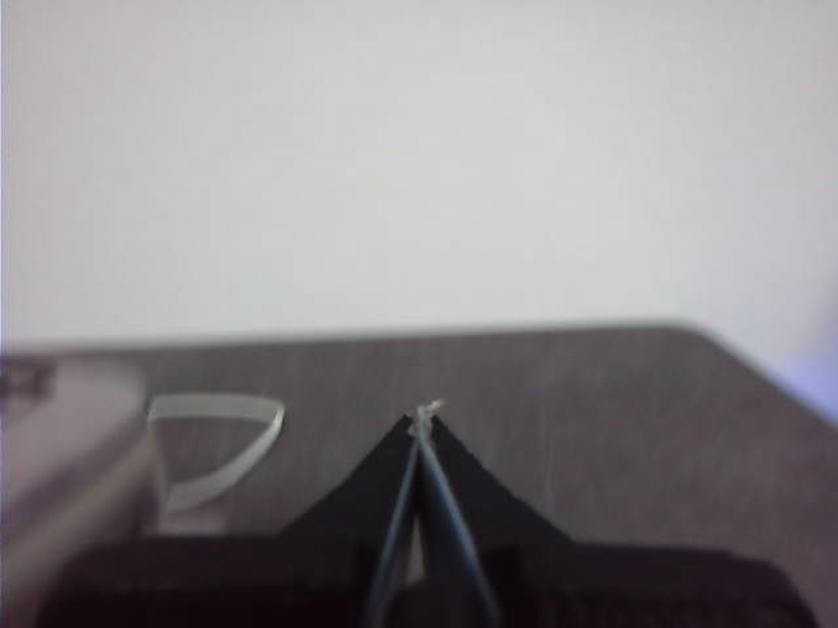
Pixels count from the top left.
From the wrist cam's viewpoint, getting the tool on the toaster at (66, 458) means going down.
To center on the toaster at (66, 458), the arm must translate left.
